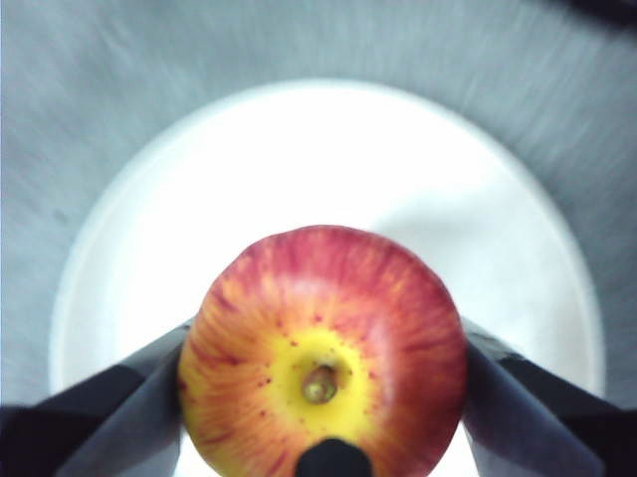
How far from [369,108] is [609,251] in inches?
4.23

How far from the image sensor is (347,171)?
18.7cm

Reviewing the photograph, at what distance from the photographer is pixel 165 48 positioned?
0.754ft

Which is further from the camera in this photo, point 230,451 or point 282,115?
point 282,115

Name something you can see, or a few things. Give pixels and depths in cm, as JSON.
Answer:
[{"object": "plate", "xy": [150, 249], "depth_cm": 19.2}, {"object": "apple", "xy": [323, 350], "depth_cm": 9.1}]

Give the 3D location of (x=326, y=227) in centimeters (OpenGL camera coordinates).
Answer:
(0.0, 0.2, -10.0)

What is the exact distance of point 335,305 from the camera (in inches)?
3.57

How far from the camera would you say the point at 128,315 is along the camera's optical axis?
0.189 meters

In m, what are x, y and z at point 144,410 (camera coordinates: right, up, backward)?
(-0.036, -0.035, -0.090)

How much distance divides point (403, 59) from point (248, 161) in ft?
0.277

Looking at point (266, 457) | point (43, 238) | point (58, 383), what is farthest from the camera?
point (43, 238)

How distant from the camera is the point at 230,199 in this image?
0.196 metres

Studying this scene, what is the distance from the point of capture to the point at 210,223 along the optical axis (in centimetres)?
19.6

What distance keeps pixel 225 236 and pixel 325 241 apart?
0.364ft

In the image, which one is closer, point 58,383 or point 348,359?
point 348,359

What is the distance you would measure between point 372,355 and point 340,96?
0.117 m

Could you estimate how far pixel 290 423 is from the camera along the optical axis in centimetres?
9.0

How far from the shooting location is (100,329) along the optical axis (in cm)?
18.6
